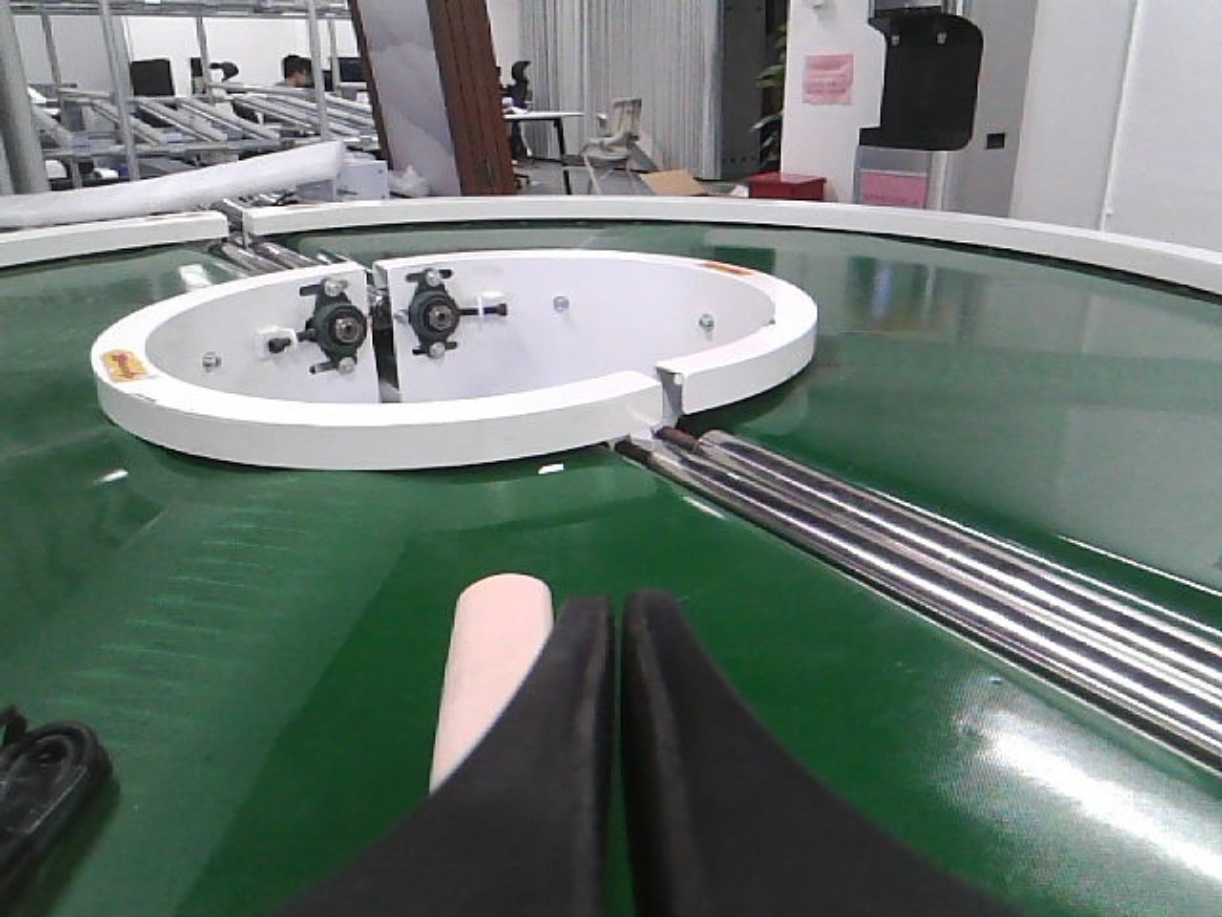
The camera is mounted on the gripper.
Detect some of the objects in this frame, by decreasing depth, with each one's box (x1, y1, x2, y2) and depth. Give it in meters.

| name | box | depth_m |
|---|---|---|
| metal rod | [645, 447, 1222, 768] | 0.390 |
| black cable bundle | [0, 707, 111, 900] | 0.340 |

